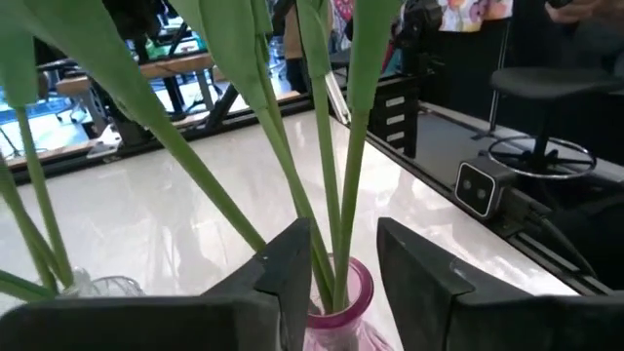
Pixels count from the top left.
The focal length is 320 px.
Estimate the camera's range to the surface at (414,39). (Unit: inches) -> 26.3 in
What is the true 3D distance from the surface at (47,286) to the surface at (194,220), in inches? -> 9.0 in
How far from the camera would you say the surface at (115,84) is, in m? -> 0.087 m
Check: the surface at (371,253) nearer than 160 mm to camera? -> no
